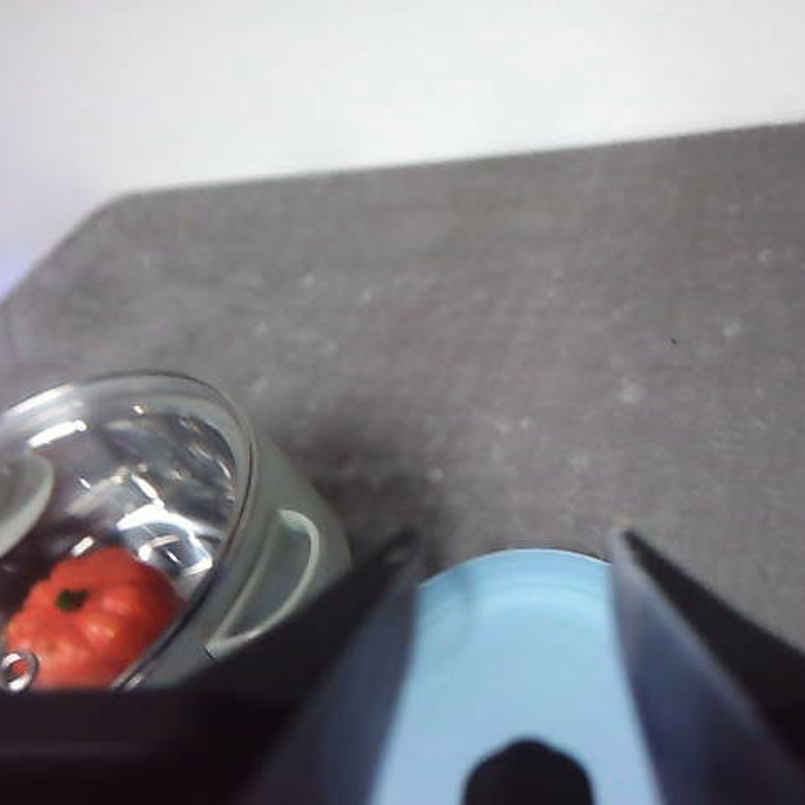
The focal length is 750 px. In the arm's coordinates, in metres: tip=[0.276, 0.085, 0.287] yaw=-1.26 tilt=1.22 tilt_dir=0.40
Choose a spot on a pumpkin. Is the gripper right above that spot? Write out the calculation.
Pumpkin: pixel (89, 619)
Where the gripper would land: below the picture
Offset right in the picture ≈ -0.251 m
Offset up in the picture ≈ 0.122 m
Picture right, in the arm's axes = (cos(yaw), sin(yaw)) = (cos(-1.26), sin(-1.26)) = (0.306, -0.952)
Picture up, in the arm's axes = (-sin(yaw), cos(yaw)) = (0.952, 0.306)
Move = offset right × picture right + offset up × picture up = -0.251 × (0.306, -0.952) + 0.122 × (0.952, 0.306) = (0.039, 0.276) m
Target = tip + move = (0.276, 0.085) + (0.039, 0.276) = (0.315, 0.361) m
Length of the move = √(0.039² + 0.276²) = 0.279 m
Lined up (within 0.02 m)? 0.279 ≥ 0.02, so no
